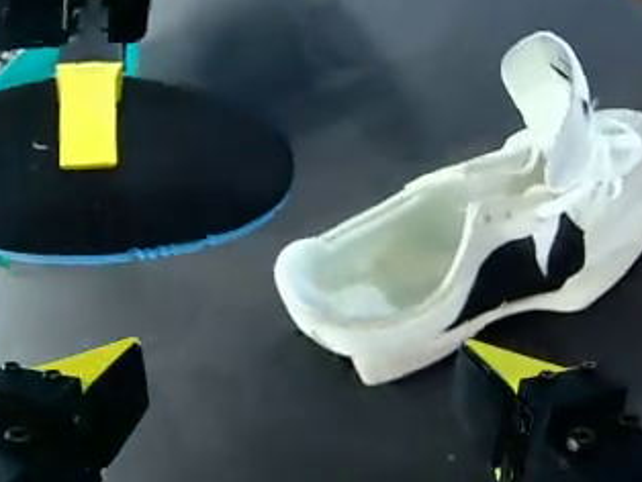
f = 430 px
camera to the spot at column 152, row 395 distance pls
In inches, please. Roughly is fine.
about 14 inches
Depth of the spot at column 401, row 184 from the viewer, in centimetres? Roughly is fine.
about 36 centimetres
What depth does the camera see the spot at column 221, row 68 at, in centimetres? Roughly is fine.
about 53 centimetres
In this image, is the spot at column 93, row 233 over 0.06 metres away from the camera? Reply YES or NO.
YES
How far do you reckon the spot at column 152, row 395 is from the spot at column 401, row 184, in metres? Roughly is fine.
about 0.30 metres
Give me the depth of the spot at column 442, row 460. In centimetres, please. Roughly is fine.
about 26 centimetres
